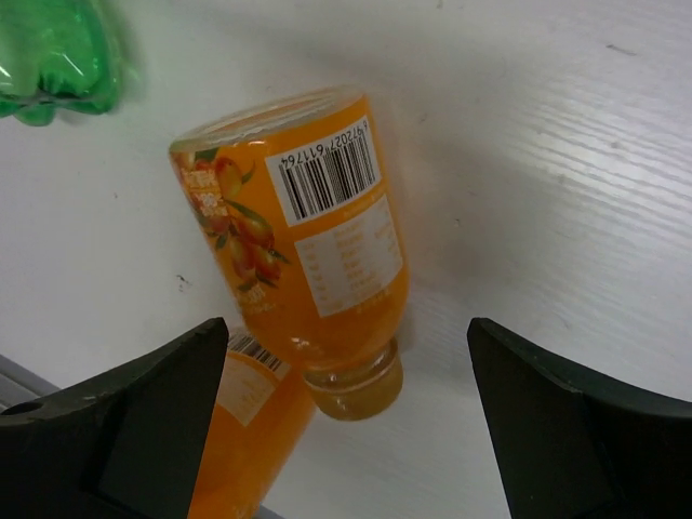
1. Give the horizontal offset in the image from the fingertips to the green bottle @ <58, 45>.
Left by 10.5cm
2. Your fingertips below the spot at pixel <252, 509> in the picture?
No
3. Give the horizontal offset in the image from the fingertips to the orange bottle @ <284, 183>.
Left by 1.5cm
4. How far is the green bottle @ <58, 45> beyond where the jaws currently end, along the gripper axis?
About 8.2cm
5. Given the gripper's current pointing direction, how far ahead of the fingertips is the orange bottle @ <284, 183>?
About 0.6cm
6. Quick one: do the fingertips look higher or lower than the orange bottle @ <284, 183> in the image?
Lower
